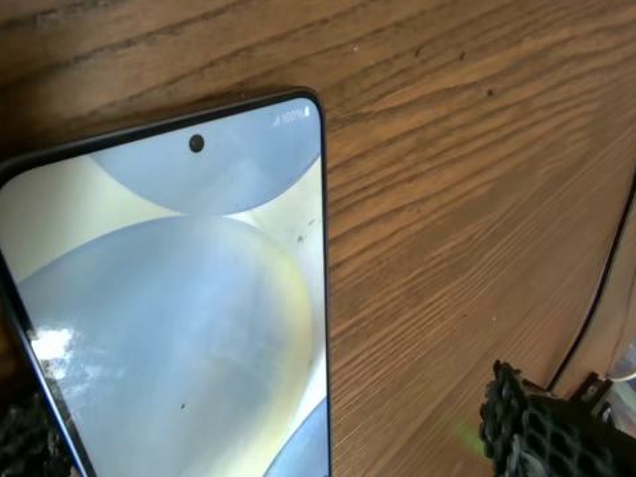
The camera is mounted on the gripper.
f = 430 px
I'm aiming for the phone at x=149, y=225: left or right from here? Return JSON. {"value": "left"}
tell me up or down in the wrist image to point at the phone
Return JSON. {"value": "up"}
